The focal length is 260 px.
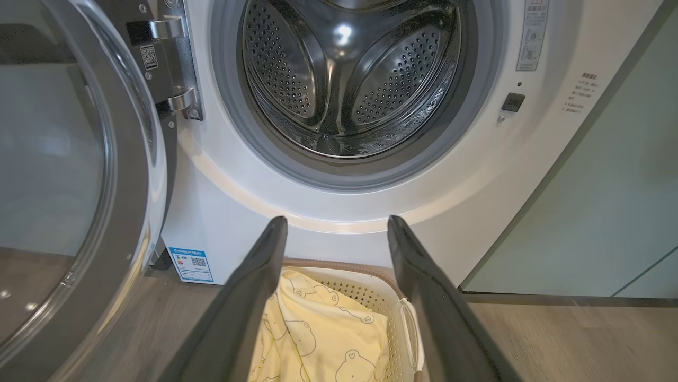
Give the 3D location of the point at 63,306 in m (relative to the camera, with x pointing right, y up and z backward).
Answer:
(-0.232, -0.102, -0.205)

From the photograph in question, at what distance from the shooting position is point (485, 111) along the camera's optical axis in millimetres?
320

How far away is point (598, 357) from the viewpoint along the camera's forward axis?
1.845 ft

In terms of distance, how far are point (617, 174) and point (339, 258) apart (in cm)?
45.2

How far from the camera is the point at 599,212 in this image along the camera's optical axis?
1.345 ft

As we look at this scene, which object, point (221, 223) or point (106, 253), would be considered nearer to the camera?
point (106, 253)

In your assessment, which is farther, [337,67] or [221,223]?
[221,223]

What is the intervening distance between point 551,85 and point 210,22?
381 mm

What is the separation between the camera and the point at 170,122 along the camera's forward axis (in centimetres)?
28.6

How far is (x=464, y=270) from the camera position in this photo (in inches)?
19.99

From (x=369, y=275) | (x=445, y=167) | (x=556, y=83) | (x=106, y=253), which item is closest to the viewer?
(x=106, y=253)

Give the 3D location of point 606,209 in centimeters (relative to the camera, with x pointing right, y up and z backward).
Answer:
(44.1, -3.8, -40.6)

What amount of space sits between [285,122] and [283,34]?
10.3 centimetres

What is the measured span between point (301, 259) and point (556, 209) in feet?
1.432

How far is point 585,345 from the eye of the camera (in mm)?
584

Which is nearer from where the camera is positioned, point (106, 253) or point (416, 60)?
point (106, 253)

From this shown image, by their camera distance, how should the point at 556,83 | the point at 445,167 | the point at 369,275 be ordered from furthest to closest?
the point at 369,275, the point at 445,167, the point at 556,83

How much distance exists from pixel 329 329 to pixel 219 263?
248mm

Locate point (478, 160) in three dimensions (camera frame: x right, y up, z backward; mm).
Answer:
(196, 35, -361)

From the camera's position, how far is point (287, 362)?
400 millimetres

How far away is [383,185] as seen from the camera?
400mm

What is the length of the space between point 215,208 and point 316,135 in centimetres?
20.0

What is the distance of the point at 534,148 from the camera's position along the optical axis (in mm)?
331
